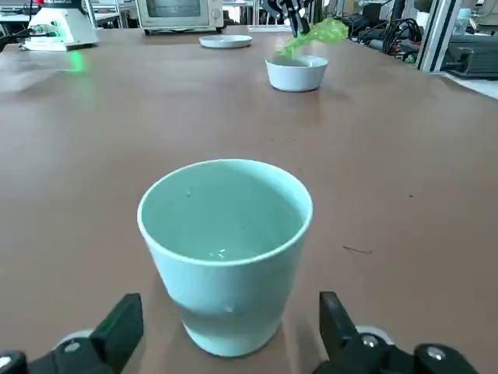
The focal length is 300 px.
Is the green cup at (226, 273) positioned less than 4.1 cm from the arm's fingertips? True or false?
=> false
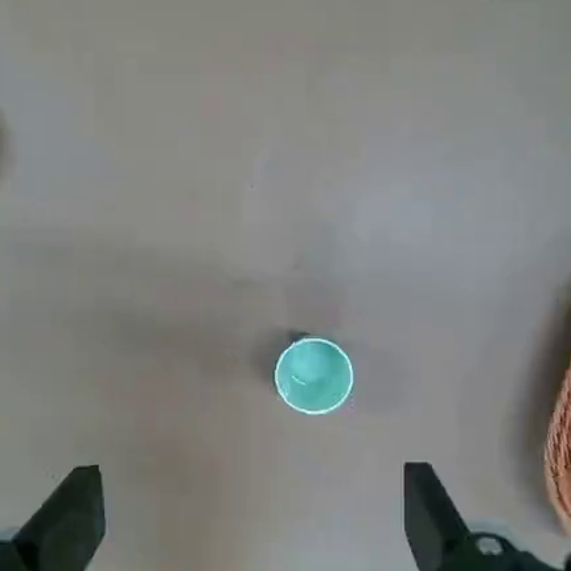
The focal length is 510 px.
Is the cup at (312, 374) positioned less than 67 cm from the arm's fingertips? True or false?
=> true
